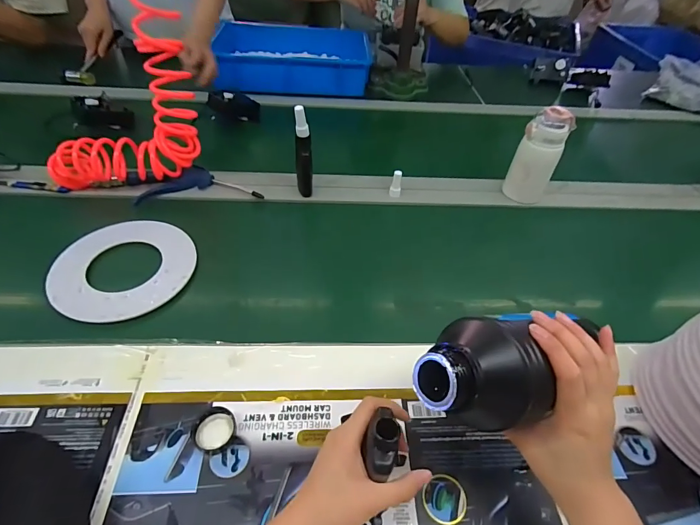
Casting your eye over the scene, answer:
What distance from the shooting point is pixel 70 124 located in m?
0.804

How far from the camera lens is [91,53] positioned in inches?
37.59

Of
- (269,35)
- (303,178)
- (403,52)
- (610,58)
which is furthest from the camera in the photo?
(610,58)

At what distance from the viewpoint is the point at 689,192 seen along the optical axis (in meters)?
0.797

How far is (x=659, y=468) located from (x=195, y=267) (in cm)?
62.9

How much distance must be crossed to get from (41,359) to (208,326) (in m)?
0.204

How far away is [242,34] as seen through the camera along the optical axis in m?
1.106

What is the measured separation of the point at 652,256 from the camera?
2.531ft

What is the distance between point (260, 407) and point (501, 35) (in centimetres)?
168.8

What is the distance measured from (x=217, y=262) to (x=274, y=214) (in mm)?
131

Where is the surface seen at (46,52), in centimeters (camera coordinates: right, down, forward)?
(-83.7, -58.0, 107.2)

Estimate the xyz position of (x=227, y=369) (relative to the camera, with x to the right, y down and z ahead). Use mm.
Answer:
(-150, 131, 476)

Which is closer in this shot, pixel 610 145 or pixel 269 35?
pixel 610 145

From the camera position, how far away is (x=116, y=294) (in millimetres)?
530

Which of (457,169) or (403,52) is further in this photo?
(457,169)

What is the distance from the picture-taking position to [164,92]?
0.622 m

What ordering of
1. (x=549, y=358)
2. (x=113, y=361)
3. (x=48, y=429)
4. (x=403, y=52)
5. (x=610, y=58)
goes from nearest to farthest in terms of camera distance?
(x=549, y=358) → (x=48, y=429) → (x=113, y=361) → (x=403, y=52) → (x=610, y=58)

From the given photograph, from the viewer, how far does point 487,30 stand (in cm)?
159.5

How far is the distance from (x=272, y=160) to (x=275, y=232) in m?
0.395

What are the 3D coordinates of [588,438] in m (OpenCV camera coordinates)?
(0.182, 0.134, 0.297)

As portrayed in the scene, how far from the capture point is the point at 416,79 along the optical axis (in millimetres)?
1014

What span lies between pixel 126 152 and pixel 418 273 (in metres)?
0.560

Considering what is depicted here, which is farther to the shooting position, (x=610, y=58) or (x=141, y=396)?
(x=610, y=58)
